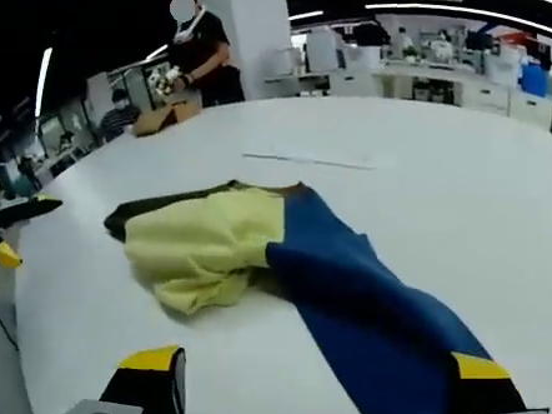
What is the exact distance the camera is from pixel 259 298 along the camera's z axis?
0.23 meters

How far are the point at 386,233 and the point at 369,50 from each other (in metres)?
2.35

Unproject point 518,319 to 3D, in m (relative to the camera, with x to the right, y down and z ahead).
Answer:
(0.192, 0.087, 0.130)

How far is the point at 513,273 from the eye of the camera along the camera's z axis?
165 millimetres

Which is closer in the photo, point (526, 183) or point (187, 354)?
point (187, 354)

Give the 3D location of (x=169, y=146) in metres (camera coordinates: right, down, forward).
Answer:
(-0.348, -0.197, 0.795)

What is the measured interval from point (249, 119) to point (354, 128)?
394 mm

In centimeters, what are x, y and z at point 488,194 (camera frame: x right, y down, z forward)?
(27.1, -2.3, 26.1)

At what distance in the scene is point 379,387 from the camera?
0.13 meters

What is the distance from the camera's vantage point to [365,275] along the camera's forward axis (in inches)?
7.07

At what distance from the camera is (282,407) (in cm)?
14.0

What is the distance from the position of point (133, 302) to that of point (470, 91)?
7.575 ft

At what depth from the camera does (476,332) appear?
0.458 feet

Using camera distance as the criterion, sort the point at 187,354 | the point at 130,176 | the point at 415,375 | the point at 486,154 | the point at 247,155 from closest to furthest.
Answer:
the point at 415,375 → the point at 187,354 → the point at 486,154 → the point at 247,155 → the point at 130,176

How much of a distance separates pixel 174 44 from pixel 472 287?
1.67 metres

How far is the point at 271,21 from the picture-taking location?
2794mm

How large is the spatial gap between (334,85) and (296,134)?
1.96 metres

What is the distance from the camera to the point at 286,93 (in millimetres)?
3069

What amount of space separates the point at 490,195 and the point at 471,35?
17.821 feet

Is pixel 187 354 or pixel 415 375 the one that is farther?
pixel 187 354

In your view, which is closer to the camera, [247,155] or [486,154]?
[486,154]

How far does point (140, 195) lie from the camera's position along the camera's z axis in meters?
0.50

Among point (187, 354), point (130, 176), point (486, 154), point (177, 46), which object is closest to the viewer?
point (187, 354)
